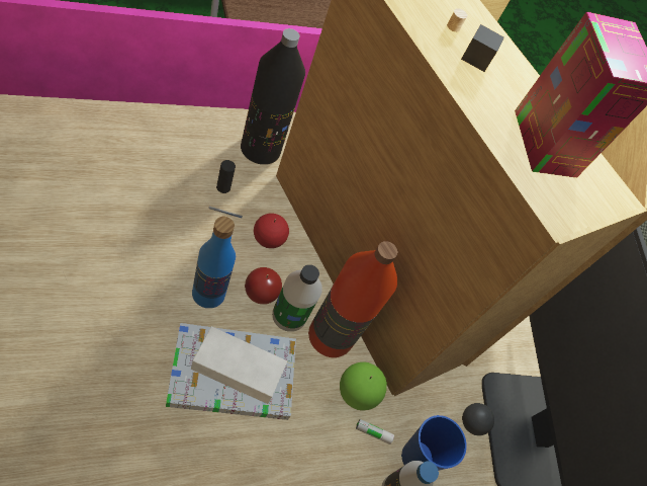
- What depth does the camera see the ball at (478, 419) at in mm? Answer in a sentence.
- Its depth is about 1083 mm.
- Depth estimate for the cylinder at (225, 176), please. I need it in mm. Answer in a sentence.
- The cylinder at (225, 176) sits about 1212 mm away.
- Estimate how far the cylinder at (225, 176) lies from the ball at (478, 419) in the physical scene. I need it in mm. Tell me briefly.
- Roughly 648 mm in a straight line.
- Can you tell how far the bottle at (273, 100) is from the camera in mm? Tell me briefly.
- Looks like 1166 mm.
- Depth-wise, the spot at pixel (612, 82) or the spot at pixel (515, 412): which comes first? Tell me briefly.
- The spot at pixel (612, 82).
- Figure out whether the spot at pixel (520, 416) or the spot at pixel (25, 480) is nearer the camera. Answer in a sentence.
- The spot at pixel (25, 480) is in front.
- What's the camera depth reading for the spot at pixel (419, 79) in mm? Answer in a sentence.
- The spot at pixel (419, 79) sits about 820 mm away.
